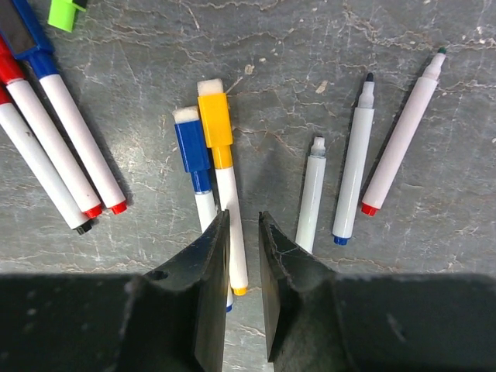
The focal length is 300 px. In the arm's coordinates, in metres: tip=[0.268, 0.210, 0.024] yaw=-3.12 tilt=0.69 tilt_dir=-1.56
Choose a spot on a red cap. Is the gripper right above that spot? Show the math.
Red cap: at (367, 209)
Spot straight below the gripper: (243, 213)
Offset right in the picture ≈ 0.064 m
Offset up in the picture ≈ 0.004 m
Picture right, in the arm's axes = (cos(yaw), sin(yaw)) = (cos(-3.12), sin(-3.12)) = (-1.000, -0.022)
Picture up, in the arm's axes = (-sin(yaw), cos(yaw)) = (0.022, -1.000)
Move = offset right * picture right + offset up * picture up = 0.064 * (-1.000, -0.022) + 0.004 * (0.022, -1.000) = (-0.064, -0.005) m
Target = tip + move = (0.268, 0.210) + (-0.064, -0.005) = (0.204, 0.205) m
Distance to move = sqrt((-0.064)^2 + (-0.005)^2) = 0.064 m
Lined up (within 0.02 m)? 0.064 >= 0.02, so no
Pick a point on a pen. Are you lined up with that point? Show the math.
Pen: at (424, 88)
Spot straight below the gripper: (243, 213)
Offset right in the picture ≈ 0.085 m
Offset up in the picture ≈ 0.063 m
Picture right, in the arm's axes = (cos(yaw), sin(yaw)) = (cos(-3.12), sin(-3.12)) = (-1.000, -0.022)
Picture up, in the arm's axes = (-sin(yaw), cos(yaw)) = (0.022, -1.000)
Move = offset right * picture right + offset up * picture up = 0.085 * (-1.000, -0.022) + 0.063 * (0.022, -1.000) = (-0.084, -0.065) m
Target = tip + move = (0.268, 0.210) + (-0.084, -0.065) = (0.184, 0.145) m
Distance to move = sqrt((-0.084)^2 + (-0.065)^2) = 0.106 m
Lined up (within 0.02 m)? 0.106 >= 0.02, so no
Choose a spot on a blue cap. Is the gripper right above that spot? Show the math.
Blue cap: at (190, 135)
Spot straight below the gripper: (243, 213)
Offset right in the picture ≈ -0.025 m
Offset up in the picture ≈ 0.042 m
Picture right, in the arm's axes = (cos(yaw), sin(yaw)) = (cos(-3.12), sin(-3.12)) = (-1.000, -0.022)
Picture up, in the arm's axes = (-sin(yaw), cos(yaw)) = (0.022, -1.000)
Move = offset right * picture right + offset up * picture up = -0.025 * (-1.000, -0.022) + 0.042 * (0.022, -1.000) = (0.026, -0.041) m
Target = tip + move = (0.268, 0.210) + (0.026, -0.041) = (0.294, 0.169) m
Distance to move = sqrt(0.026^2 + (-0.041)^2) = 0.049 m
Lined up (within 0.02 m)? 0.049 >= 0.02, so no
